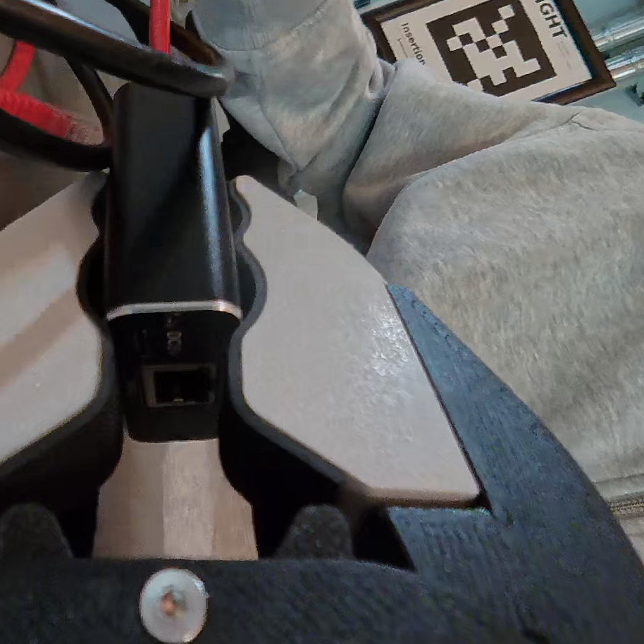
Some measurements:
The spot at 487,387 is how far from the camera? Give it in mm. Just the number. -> 85
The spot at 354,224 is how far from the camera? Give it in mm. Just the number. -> 469
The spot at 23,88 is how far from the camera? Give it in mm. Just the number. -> 162
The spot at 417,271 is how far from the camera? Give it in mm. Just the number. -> 356
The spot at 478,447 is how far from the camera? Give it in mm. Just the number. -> 78
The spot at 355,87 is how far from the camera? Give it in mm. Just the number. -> 411
